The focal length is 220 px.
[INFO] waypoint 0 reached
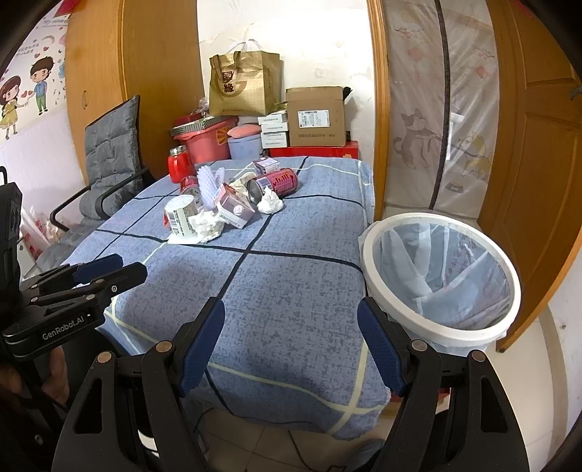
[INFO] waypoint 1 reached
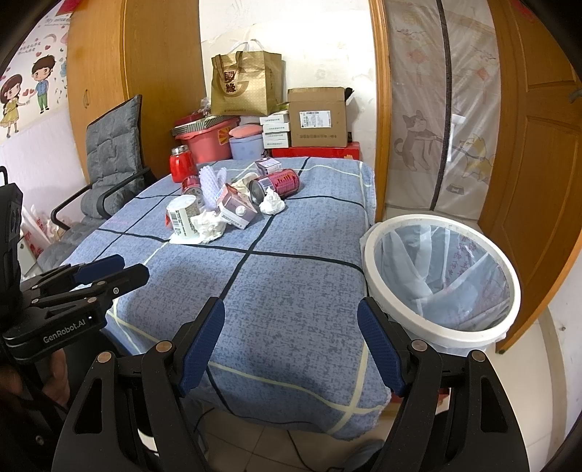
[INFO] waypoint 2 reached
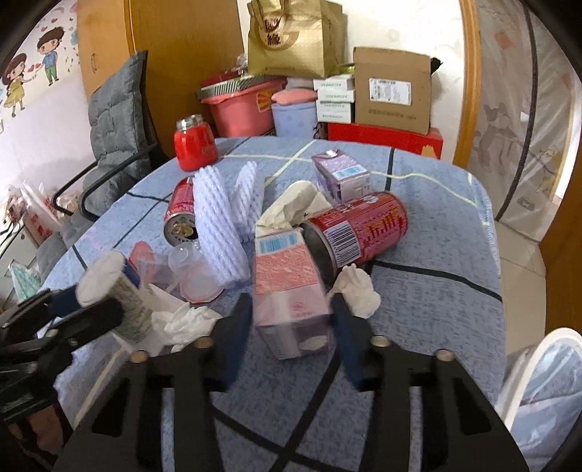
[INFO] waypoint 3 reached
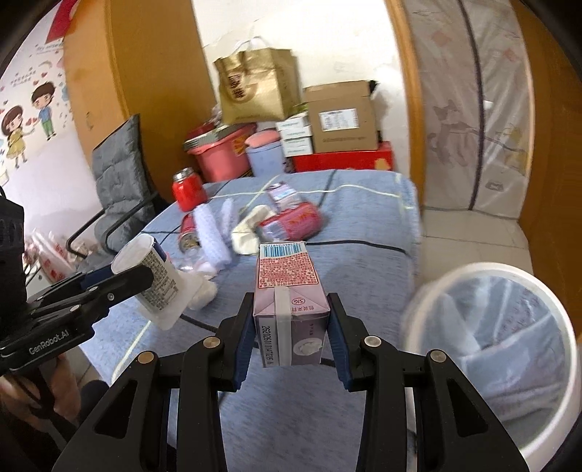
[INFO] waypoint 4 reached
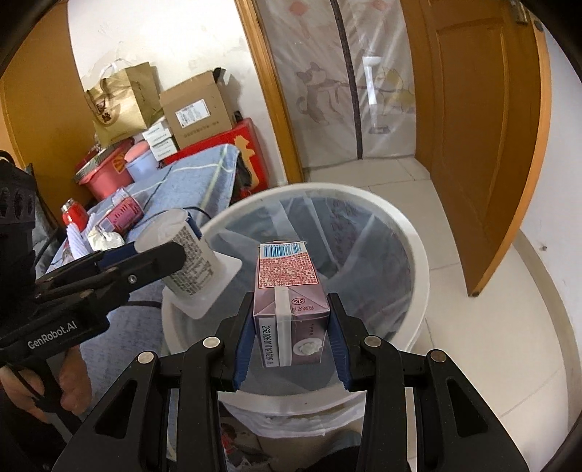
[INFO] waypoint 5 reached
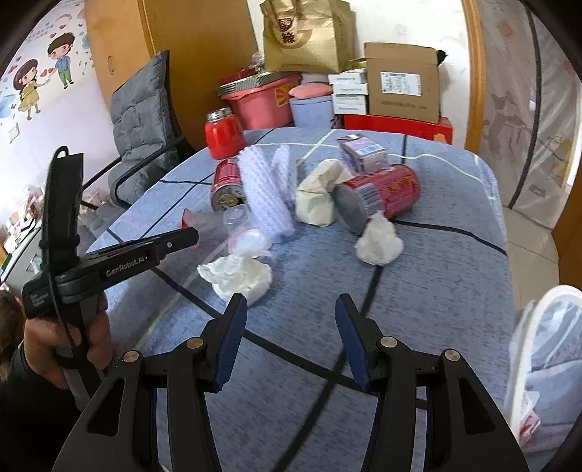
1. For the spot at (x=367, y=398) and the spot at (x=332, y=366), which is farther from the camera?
the spot at (x=332, y=366)
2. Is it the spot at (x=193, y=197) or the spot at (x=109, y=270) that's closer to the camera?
the spot at (x=109, y=270)
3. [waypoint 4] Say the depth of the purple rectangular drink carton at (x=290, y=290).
approx. 113 mm
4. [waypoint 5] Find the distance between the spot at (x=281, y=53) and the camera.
approx. 566 mm
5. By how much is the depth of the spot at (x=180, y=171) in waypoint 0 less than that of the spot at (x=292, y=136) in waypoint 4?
412 mm
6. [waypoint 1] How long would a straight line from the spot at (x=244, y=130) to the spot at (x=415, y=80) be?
approx. 1008 mm
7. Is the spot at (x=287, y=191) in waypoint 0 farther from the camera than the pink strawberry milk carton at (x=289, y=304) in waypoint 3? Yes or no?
yes
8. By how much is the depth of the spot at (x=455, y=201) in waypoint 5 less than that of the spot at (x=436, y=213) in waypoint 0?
1070 mm
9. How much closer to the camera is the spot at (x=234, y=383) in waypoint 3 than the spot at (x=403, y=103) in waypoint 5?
485 mm
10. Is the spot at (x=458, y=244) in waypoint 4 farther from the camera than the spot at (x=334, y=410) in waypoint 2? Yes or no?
yes
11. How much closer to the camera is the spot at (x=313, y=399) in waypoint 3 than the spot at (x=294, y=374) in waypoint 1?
23 mm
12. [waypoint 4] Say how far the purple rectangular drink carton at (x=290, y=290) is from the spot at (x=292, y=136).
approx. 1026 mm
